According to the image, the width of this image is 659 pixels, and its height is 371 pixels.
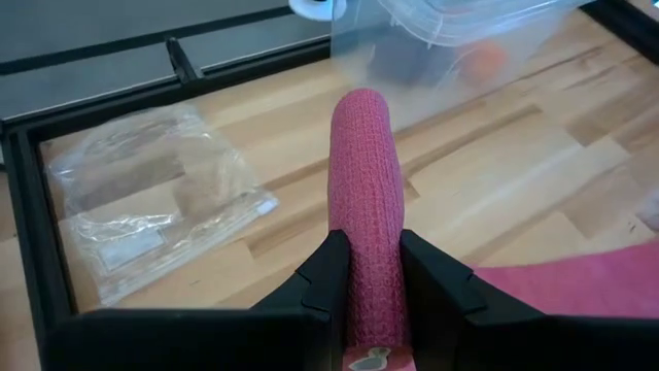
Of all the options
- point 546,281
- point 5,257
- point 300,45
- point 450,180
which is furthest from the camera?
point 300,45

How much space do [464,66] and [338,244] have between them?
1.094 ft

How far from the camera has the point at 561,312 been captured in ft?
1.054

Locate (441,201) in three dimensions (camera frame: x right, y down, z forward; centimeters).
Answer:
(12.4, 1.4, 37.9)

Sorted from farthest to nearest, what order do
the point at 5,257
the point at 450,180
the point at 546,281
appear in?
the point at 450,180 → the point at 546,281 → the point at 5,257

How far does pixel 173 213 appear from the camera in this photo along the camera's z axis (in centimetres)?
32.0

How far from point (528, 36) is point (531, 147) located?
13.7cm

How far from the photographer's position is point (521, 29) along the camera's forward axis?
0.324 meters

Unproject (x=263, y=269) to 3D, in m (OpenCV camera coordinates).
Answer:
(-0.065, 0.075, 0.311)

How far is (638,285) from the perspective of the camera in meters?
0.345

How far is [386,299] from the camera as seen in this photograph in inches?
3.39

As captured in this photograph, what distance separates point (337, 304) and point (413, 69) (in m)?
0.312

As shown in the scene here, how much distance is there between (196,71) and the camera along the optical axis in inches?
15.45

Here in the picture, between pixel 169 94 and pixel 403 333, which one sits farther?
pixel 169 94

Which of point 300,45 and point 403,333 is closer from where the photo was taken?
point 403,333

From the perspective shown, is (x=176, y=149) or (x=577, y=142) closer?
(x=176, y=149)

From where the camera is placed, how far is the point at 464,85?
0.405 m

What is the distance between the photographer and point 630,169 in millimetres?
424

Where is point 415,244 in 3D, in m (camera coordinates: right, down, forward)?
(0.023, 0.015, 0.090)

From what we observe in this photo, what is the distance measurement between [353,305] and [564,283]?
352 millimetres

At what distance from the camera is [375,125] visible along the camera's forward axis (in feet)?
0.431

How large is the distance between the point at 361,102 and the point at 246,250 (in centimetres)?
22.2

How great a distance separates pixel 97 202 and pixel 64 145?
0.261 ft
